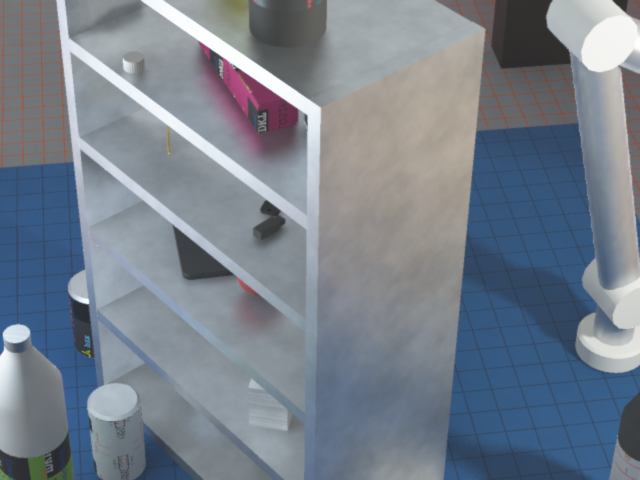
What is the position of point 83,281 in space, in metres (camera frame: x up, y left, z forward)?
(-0.056, 0.322, 2.157)

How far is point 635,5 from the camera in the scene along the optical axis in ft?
15.03

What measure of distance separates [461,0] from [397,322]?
9.824 feet

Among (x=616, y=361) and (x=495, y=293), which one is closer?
(x=616, y=361)

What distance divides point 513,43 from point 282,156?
8.986ft

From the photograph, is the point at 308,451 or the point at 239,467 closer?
the point at 308,451

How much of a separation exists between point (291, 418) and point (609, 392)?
19.72 inches

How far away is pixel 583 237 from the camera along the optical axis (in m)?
2.42

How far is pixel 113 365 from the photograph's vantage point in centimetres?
212.6

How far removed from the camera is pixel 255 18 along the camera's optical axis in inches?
59.94

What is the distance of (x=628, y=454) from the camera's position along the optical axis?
1.87 meters

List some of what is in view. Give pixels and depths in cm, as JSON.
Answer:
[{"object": "bottle", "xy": [32, 413], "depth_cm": 180.4}, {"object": "can", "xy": [116, 432], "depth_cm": 195.8}]

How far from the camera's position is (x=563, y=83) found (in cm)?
426.4

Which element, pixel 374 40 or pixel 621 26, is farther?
pixel 621 26

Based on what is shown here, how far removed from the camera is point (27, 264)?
2.35 m

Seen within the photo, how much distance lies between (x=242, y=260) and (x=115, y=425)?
363 mm

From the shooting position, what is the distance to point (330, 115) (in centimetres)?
146.2

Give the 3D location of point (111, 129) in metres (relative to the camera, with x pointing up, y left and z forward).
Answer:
(0.131, 0.248, 1.886)
